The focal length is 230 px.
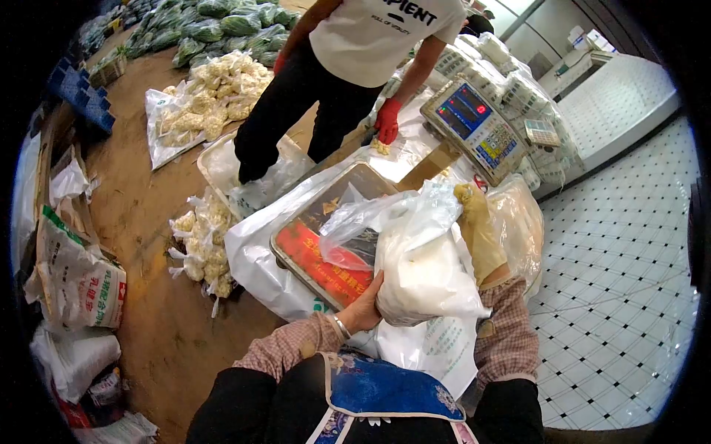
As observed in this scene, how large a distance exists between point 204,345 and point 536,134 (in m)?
1.955

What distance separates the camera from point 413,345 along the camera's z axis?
548mm

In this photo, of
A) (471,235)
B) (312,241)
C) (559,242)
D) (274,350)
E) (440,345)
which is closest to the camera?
(274,350)

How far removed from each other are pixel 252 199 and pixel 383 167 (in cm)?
58.7

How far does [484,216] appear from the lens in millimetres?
316

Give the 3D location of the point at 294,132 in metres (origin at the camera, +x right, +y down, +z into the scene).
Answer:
(-0.476, -0.762, 1.523)

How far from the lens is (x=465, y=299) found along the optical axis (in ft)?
0.886

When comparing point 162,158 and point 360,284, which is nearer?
point 360,284

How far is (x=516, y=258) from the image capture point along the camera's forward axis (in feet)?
2.089

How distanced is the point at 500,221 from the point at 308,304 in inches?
24.82

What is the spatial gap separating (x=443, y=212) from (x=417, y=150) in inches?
22.35

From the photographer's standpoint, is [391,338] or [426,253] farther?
[391,338]

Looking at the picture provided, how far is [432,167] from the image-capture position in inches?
22.44

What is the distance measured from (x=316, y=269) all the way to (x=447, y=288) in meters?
0.267

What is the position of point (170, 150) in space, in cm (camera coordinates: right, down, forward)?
(-122.9, -55.3, 102.6)

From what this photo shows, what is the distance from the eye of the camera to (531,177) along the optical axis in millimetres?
1086

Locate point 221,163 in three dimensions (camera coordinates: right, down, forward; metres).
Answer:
(-0.633, -0.335, 0.877)

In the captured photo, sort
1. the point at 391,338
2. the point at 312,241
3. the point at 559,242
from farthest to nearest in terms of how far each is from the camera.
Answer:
1. the point at 559,242
2. the point at 391,338
3. the point at 312,241

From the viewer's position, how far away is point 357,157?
0.687 metres

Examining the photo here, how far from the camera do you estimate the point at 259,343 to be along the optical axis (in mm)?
309

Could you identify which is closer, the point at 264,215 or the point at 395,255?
the point at 395,255

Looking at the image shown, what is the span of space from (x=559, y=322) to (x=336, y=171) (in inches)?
42.85

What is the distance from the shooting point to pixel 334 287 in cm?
45.5
